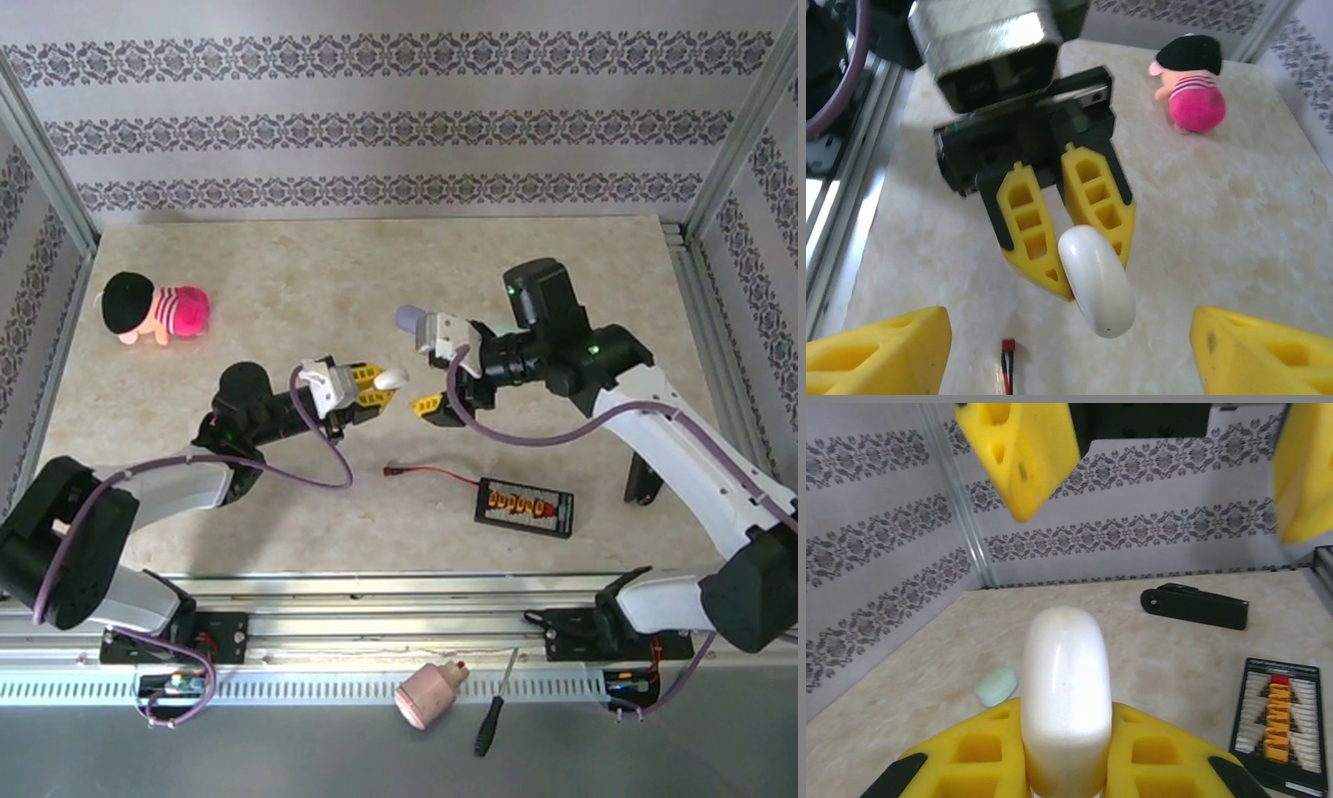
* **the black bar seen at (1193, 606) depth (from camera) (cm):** 47.6
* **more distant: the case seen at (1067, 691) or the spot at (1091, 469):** spot at (1091, 469)
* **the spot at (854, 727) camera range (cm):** 44.5
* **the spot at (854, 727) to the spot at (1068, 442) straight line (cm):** 49.2
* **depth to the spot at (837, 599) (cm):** 53.1
